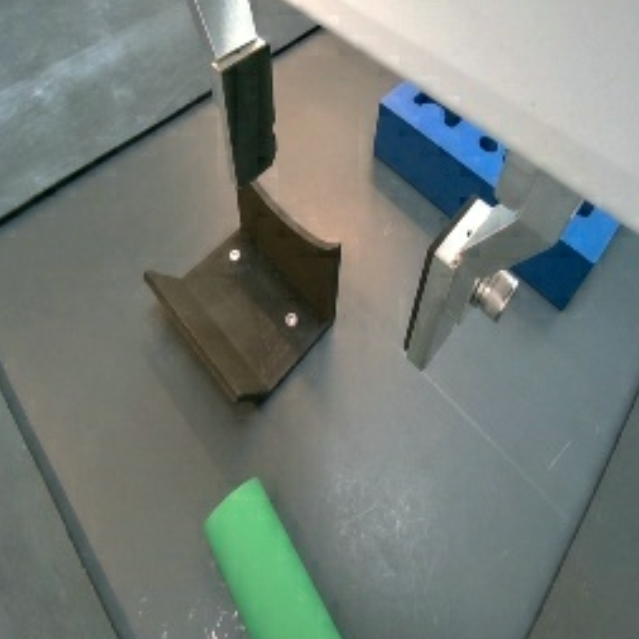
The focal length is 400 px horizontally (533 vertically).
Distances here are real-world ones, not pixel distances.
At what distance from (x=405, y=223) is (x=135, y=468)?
0.29 meters

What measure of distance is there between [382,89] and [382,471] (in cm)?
37.4

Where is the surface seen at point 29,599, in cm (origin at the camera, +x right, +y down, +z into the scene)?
(-16.5, 12.0, 21.9)

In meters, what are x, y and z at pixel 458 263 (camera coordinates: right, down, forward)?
(0.036, -0.011, 0.104)

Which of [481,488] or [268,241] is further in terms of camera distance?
[268,241]

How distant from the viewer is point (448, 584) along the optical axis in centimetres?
25.9

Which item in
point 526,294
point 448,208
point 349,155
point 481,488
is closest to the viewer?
point 481,488

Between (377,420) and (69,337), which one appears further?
(69,337)

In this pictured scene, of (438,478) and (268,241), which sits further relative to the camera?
(268,241)

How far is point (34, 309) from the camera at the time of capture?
342mm

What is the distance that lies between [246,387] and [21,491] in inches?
6.15

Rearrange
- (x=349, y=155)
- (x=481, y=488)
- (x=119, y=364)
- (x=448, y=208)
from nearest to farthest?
(x=481, y=488)
(x=119, y=364)
(x=448, y=208)
(x=349, y=155)

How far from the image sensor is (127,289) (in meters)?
0.35

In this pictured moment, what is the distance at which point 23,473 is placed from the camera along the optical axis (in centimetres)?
26.5

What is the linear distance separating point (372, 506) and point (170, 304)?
0.19 metres

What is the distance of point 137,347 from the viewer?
0.33 metres

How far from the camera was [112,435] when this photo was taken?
0.29 m

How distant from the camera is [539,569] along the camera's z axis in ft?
0.87

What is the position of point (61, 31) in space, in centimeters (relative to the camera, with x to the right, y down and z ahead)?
(-26.8, -22.5, 40.0)

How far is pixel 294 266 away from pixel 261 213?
1.75 inches

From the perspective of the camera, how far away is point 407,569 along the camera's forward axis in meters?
0.26

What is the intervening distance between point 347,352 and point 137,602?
0.20 metres

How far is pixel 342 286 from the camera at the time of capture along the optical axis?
0.36m
